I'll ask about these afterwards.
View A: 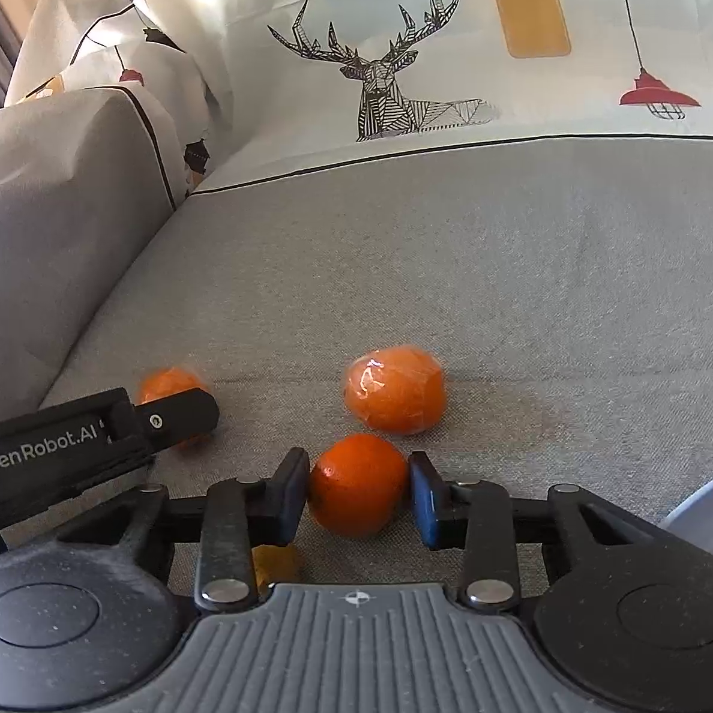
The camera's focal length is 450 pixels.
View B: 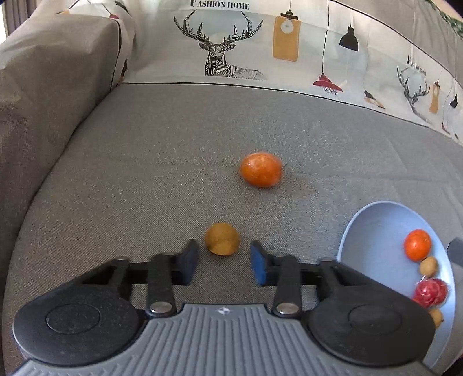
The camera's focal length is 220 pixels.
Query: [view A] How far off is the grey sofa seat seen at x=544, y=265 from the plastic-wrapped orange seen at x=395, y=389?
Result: 4.4 in
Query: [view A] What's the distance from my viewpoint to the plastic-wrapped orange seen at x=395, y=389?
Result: 6.6 in
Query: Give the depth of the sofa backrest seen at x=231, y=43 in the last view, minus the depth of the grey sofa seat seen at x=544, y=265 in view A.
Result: 6.7 in
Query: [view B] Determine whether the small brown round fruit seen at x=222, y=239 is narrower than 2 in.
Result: yes
